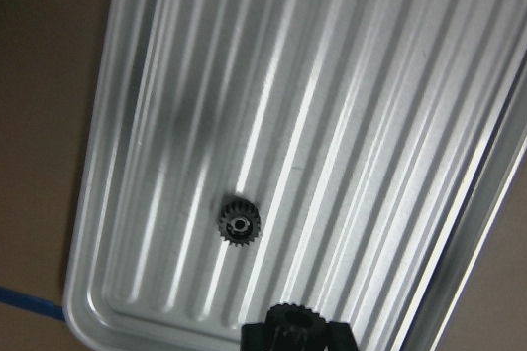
Does the small black toothed bearing gear at pixel (238, 221) have a width larger than 4 cm? True or false?
False.

